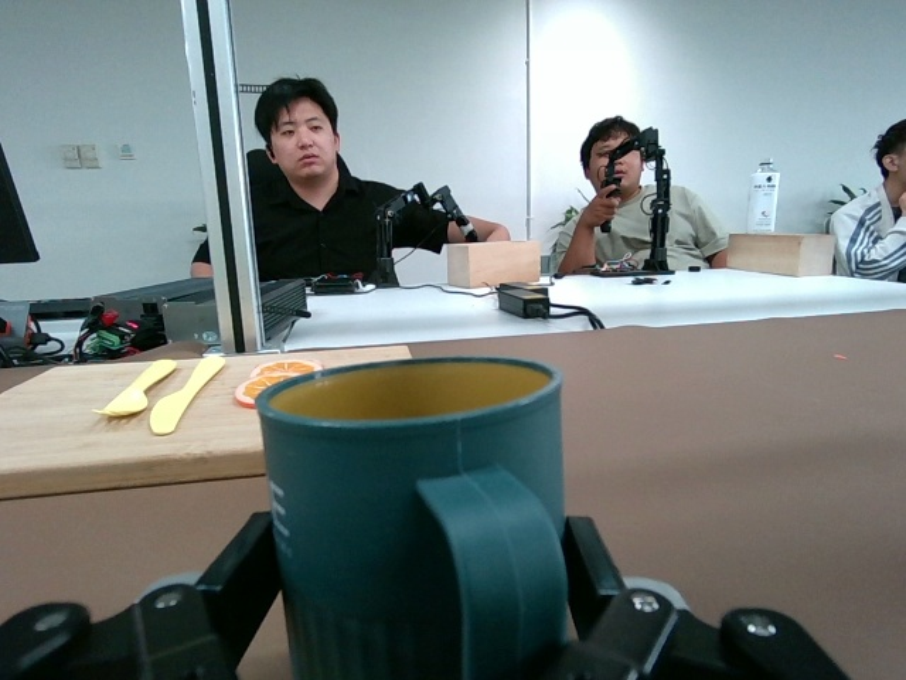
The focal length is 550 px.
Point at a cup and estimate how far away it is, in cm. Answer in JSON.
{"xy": [416, 468], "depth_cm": 9.9}
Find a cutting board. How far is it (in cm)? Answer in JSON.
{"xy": [61, 446], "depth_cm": 32.1}
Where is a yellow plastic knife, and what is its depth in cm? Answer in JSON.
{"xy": [171, 407], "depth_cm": 37.4}
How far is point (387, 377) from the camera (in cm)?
16.5
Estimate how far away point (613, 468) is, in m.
0.310
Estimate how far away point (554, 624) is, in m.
0.091
